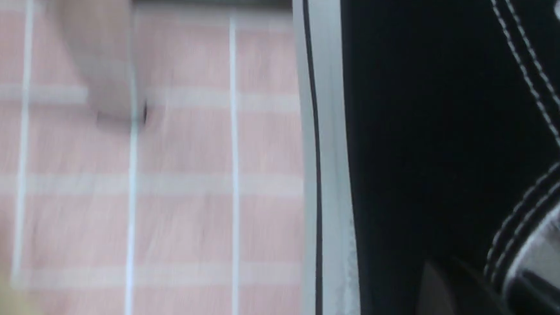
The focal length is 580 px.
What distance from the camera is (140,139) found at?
0.885ft

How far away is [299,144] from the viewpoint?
28.8 cm

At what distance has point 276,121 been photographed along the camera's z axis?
0.944 ft

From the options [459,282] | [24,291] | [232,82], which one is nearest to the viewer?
[459,282]

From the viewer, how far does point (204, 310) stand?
263 mm

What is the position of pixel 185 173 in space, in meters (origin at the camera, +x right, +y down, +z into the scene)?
(-0.045, 0.007, 0.272)

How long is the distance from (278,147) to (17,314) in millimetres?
138

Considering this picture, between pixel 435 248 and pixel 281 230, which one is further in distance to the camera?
pixel 281 230

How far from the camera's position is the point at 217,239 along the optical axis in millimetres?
271

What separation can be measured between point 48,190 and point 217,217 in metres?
0.08

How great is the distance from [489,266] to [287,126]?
183 mm

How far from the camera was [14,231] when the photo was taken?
9.79 inches

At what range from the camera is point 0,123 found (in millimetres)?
255

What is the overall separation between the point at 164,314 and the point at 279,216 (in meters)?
0.07

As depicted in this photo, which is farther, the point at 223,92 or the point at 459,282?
the point at 223,92

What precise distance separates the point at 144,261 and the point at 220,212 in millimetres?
42

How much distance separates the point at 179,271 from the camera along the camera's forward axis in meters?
0.26

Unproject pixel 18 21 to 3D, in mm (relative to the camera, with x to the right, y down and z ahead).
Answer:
(-122, -64, 265)

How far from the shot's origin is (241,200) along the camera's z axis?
0.28m

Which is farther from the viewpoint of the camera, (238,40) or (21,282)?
(238,40)

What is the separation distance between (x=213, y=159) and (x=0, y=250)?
4.02 inches

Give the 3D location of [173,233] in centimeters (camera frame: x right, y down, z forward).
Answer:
(-4.9, 3.5, 26.6)

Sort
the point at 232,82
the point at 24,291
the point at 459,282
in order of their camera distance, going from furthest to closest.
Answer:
the point at 232,82 > the point at 24,291 > the point at 459,282
